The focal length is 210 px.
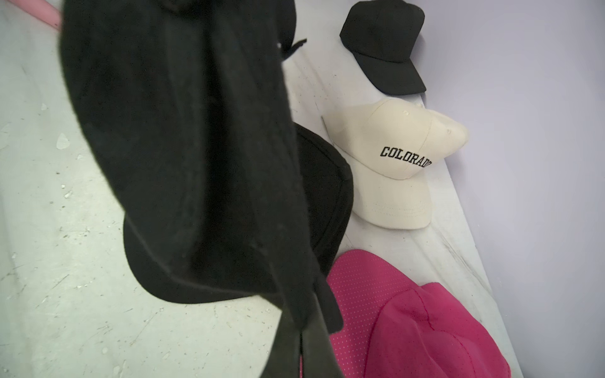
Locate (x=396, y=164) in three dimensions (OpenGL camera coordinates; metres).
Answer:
(0.148, 0.028, -0.322)

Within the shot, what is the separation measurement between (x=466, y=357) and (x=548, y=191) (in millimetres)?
263

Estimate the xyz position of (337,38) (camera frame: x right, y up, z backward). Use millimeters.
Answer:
(85, 295, -460)

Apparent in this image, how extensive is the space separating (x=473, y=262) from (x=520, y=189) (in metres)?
0.131

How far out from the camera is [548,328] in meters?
0.305

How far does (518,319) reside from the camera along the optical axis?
335mm

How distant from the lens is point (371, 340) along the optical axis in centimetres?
22.6

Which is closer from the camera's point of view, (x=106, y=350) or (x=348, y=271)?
(x=106, y=350)

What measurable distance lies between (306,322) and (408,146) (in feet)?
0.977

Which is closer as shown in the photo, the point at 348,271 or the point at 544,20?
the point at 348,271

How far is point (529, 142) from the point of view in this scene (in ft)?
1.092

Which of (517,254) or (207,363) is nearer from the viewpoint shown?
(207,363)

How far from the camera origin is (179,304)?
8.25 inches

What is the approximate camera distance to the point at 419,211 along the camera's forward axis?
0.337 metres

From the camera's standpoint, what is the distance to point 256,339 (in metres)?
0.220

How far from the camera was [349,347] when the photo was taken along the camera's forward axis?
223 mm

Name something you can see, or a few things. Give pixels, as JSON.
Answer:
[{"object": "black cap", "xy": [183, 147]}]

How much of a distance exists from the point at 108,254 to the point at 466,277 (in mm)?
479
